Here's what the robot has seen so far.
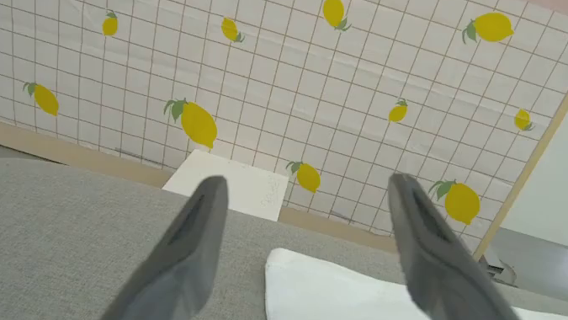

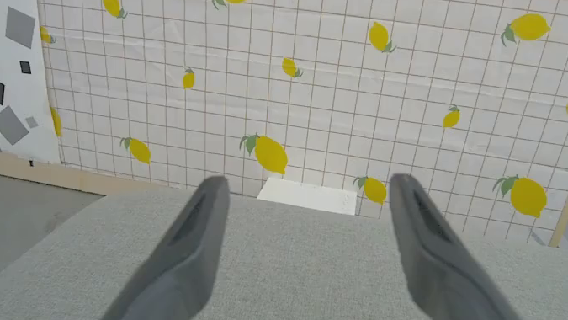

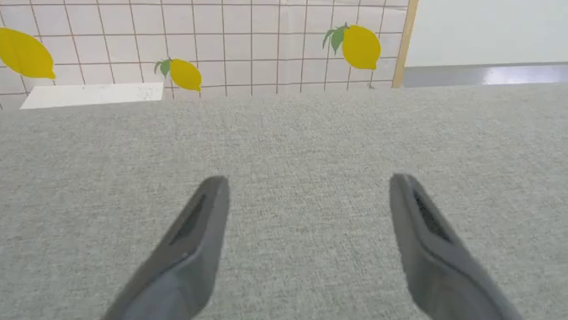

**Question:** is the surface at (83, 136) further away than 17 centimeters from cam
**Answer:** yes

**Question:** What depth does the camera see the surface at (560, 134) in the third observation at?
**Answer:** approximately 25.4 centimeters

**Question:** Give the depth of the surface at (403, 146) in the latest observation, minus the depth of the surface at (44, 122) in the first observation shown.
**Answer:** -72.8 centimeters

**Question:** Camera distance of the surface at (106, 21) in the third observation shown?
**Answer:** approximately 69.9 centimeters

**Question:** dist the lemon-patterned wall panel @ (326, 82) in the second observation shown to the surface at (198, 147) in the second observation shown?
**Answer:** approximately 36.6 centimeters

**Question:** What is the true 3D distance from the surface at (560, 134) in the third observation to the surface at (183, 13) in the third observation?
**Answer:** approximately 62.4 centimeters

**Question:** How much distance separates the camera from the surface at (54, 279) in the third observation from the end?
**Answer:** approximately 28.0 centimeters

